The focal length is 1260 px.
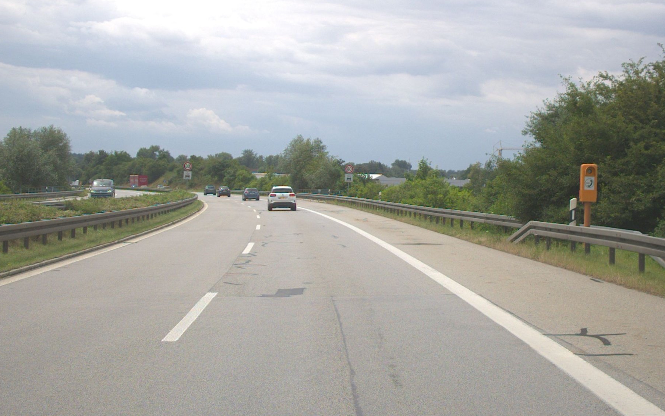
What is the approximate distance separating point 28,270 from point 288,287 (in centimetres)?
591

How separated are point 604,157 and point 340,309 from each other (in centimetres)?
1683

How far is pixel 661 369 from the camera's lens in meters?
10.6

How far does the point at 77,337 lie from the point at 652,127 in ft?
70.5

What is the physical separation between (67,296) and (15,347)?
605 centimetres

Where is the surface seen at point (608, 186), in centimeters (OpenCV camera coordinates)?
(605, -46, 2770)

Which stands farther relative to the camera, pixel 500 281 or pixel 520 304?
pixel 500 281

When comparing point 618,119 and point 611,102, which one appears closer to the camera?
point 618,119

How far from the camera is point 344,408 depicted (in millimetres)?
8906

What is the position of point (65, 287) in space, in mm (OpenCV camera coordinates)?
(-4301, 1272, 20310)

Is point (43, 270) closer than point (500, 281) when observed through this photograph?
No

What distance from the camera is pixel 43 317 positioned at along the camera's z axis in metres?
15.3

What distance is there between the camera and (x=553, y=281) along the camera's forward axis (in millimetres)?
20774

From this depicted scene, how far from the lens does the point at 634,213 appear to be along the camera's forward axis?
30305 millimetres

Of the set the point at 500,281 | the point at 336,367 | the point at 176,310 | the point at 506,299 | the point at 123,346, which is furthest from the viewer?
the point at 500,281

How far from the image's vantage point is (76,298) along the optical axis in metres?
18.2

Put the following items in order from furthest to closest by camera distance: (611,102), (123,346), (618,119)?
(611,102) → (618,119) → (123,346)

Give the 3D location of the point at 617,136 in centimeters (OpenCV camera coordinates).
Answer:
(717, -179, 3171)

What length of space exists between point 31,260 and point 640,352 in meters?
15.8

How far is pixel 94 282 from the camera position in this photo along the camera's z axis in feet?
68.9

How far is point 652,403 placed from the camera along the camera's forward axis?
9016 mm

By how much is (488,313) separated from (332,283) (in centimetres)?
565

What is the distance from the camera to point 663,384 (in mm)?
9767
